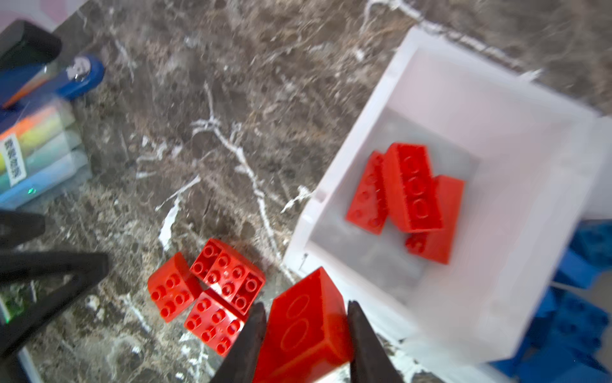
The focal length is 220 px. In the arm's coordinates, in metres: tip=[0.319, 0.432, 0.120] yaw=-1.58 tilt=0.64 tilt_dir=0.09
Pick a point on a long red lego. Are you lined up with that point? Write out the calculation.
Long red lego: at (415, 216)
Where the gripper would land if lowered vertically: (304, 314)
Error right in the picture ≈ 0.076 m
Error up in the picture ≈ 0.045 m
Picture right, in the arm's axes = (cos(yaw), sin(yaw)) = (cos(-1.58), sin(-1.58)) = (-0.009, -1.000)
Picture up, in the arm's axes = (-sin(yaw), cos(yaw)) = (1.000, -0.009)
Move = error right · picture right + error up · picture up = 0.076 · (-0.009, -1.000) + 0.045 · (1.000, -0.009) = (0.044, -0.076) m
New position = tip + move = (0.319, 0.432) + (0.044, -0.076) = (0.363, 0.356) m
Distance to move = √(0.044² + (-0.076)²) = 0.088 m
Lined up (within 0.02 m)? 0.088 ≥ 0.02, so no
